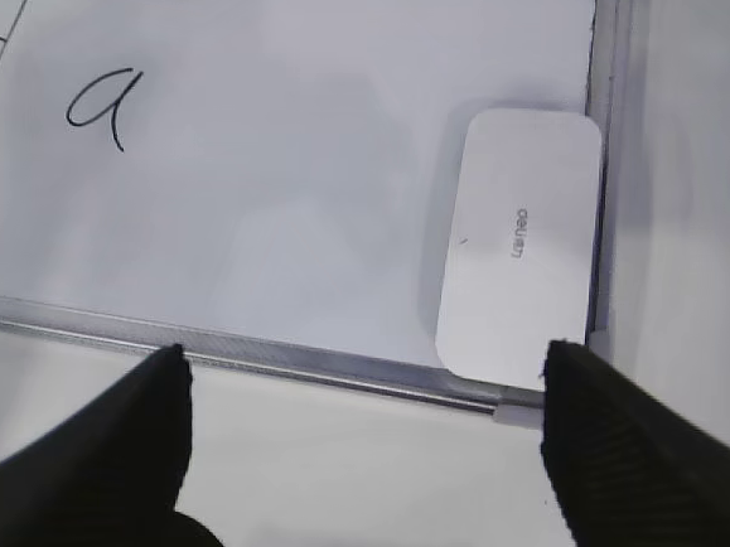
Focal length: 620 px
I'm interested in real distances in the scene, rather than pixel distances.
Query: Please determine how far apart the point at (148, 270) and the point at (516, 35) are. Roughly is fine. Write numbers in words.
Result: Twenty-three centimetres.
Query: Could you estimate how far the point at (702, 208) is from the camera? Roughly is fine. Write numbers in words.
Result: Twenty-nine centimetres.
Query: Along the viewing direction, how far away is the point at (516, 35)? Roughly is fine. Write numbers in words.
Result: Thirty-two centimetres.
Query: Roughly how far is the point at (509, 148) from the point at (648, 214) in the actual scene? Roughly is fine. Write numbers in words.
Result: Seven centimetres.
